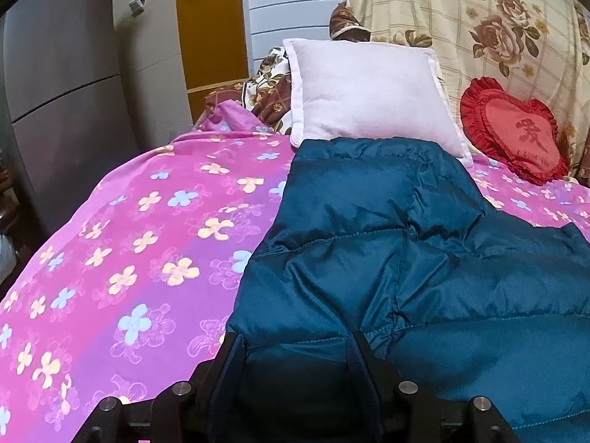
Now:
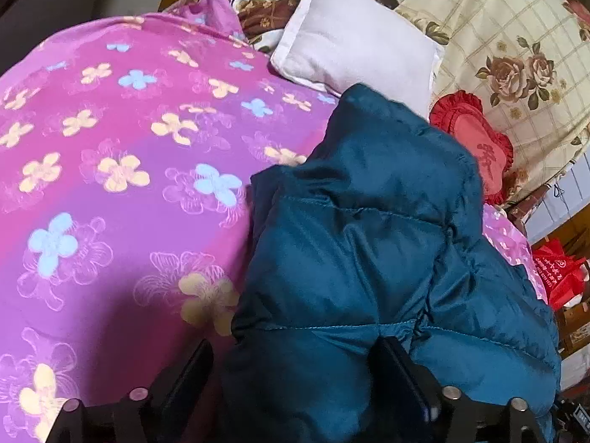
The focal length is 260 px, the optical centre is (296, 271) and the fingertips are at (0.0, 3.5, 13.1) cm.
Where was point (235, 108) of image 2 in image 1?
[263, 197]
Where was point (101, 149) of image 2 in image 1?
[164, 257]
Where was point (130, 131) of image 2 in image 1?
[183, 239]
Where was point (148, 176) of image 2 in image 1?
[198, 270]
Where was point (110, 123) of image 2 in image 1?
[167, 236]
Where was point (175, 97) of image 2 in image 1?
[214, 203]
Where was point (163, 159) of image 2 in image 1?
[208, 255]
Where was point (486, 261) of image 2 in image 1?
[490, 240]
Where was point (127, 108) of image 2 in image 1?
[179, 222]
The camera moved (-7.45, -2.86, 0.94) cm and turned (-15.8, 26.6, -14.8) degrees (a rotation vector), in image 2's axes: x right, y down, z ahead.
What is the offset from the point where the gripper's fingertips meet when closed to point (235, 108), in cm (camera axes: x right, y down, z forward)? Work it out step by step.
Match in image 1: (263, 197)
Lens distortion: too large to triangulate
Estimated depth ≈ 23.3 cm
Right of the camera ≈ -6.5 cm
Down from the camera ≈ -17.4 cm
Offset = (right, down, depth) - fingertips = (-6.5, -17.4, 23.3) - (0.0, 3.5, 13.1) = (-6.5, -20.9, 10.2) cm
Between the fingers? no
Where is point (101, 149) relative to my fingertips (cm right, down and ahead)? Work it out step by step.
Match in image 1: (164, 257)
Lens distortion: too large to triangulate
Estimated depth ≈ 13.9 cm
Right of the camera ≈ -14.7 cm
Down from the camera ≈ -9.2 cm
Offset = (right, down, depth) - fingertips = (-14.7, -9.2, 13.9) - (0.0, 3.5, 13.1) = (-14.7, -12.7, 0.8) cm
Between the fingers? no
